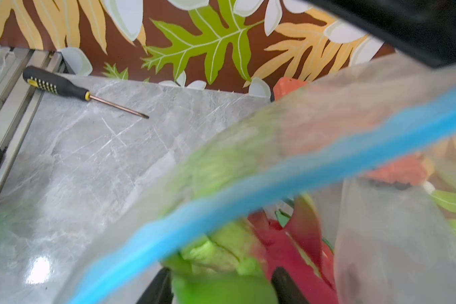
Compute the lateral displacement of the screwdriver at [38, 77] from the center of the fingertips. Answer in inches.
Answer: About 11.2 inches to the left.
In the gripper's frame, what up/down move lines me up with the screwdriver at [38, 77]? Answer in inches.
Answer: Shift 1.1 inches up.
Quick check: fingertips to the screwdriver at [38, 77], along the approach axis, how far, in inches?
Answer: Around 11.4 inches to go.
